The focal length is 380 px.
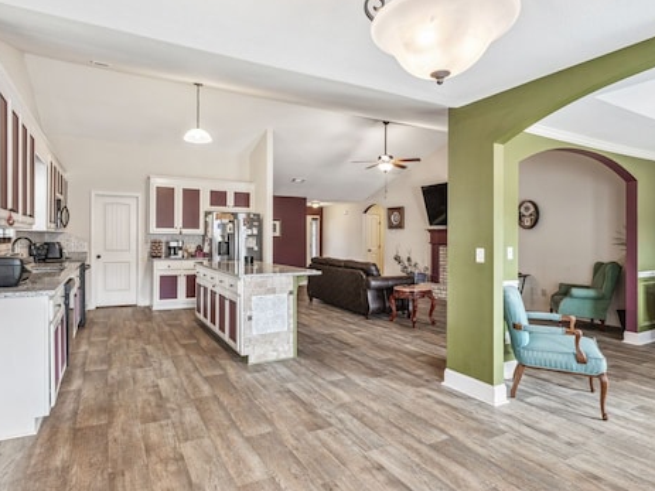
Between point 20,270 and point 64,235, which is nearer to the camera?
point 20,270

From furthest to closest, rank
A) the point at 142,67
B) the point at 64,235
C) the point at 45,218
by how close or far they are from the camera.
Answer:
the point at 64,235, the point at 45,218, the point at 142,67

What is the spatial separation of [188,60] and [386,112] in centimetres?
190

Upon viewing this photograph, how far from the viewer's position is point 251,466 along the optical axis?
2223mm

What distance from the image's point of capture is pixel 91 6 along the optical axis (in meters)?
1.93

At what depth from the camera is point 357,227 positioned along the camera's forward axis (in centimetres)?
1101

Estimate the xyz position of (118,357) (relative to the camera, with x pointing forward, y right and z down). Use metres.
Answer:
(3.99, -2.25, 1.19)

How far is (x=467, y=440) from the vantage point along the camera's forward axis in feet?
8.63

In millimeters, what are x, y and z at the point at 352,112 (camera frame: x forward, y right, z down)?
(3698, 238, -1303)

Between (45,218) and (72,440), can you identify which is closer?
(72,440)

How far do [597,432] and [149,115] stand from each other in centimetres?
639

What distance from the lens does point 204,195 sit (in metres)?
6.90

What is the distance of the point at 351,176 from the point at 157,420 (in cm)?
701

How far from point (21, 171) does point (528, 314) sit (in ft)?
14.9

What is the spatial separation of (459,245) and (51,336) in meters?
3.28

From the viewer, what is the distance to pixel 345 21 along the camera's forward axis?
7.24 feet

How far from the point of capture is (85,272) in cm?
587

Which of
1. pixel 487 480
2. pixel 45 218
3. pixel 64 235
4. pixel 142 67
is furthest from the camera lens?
pixel 64 235

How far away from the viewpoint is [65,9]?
1914 millimetres

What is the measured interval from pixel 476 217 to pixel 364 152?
4.83m

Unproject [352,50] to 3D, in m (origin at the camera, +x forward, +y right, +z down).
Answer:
(2.51, 0.16, -1.30)

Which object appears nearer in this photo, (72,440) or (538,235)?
(72,440)

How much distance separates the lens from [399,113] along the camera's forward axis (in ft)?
12.0
